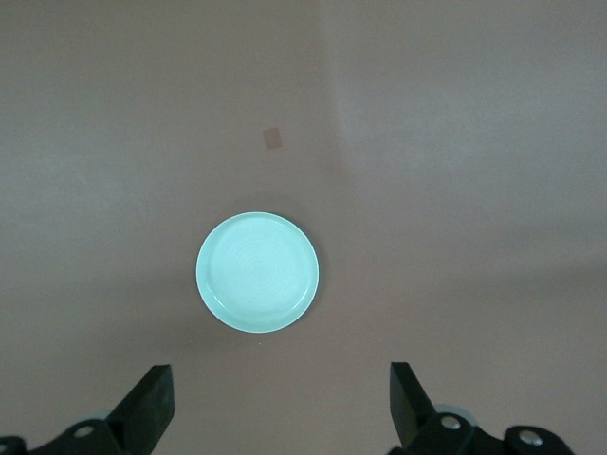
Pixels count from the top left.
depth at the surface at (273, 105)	546 mm
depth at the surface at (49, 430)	598 mm
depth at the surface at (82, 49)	540 mm
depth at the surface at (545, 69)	538 mm
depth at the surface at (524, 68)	539 mm
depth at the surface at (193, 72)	542 mm
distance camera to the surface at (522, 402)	589 mm
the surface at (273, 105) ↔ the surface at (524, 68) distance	376 mm
